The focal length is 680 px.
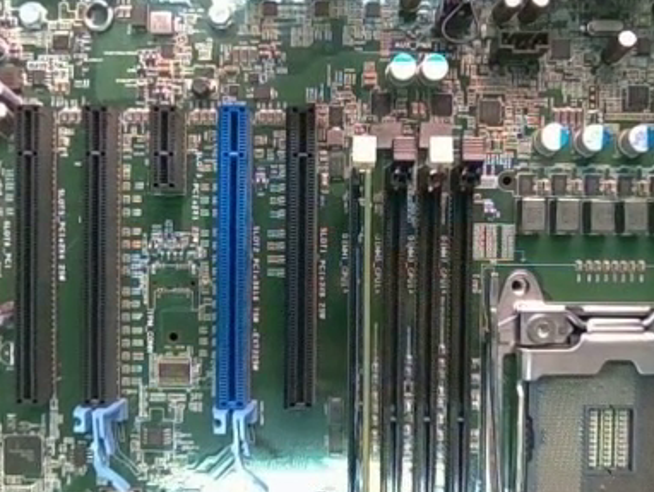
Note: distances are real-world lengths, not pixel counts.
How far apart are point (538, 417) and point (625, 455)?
0.101 ft

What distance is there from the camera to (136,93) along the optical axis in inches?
8.33

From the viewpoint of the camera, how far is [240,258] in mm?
205

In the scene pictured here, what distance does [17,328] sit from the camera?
0.667 ft

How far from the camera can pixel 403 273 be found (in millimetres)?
209

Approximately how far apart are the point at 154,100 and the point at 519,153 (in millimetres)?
115

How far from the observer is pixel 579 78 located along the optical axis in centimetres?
21.0

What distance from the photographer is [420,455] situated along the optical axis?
0.685ft

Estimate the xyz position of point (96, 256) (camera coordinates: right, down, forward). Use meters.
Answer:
(-0.070, 0.003, 0.204)

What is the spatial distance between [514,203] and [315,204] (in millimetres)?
62

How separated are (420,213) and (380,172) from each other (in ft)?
0.057

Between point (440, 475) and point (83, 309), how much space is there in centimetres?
12.3

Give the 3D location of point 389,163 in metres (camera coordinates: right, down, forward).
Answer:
(0.019, -0.025, 0.208)

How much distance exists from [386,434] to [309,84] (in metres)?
0.111

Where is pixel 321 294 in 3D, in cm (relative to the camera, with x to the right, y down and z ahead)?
(-0.2, 1.5, 21.0)

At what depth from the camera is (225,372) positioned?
20.2 centimetres

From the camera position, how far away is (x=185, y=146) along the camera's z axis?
0.211 meters

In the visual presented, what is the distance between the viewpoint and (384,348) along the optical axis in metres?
0.209
